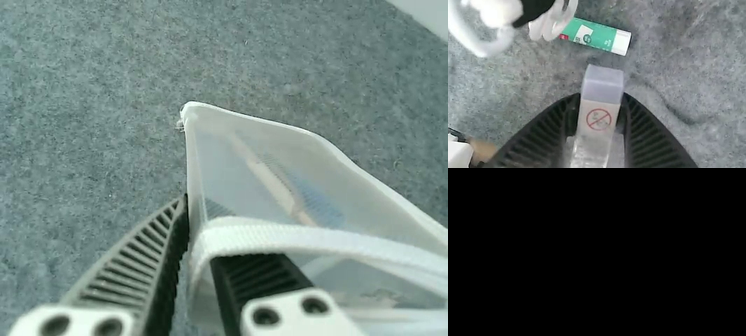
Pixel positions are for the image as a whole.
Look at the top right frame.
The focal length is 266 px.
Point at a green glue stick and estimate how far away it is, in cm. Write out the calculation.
Position in the image: (593, 36)
Edges: (566, 27), (629, 44)
Span in pixels = √((629 − 566)² + (44 − 27)²) = 65 px
True span ≈ 5.2 cm
Distance = focal length × true span ÷ span in pixels = 266 × 5.2 ÷ 65 = 21.3 cm
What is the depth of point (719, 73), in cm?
23.0
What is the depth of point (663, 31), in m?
0.224
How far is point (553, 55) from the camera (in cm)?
23.6
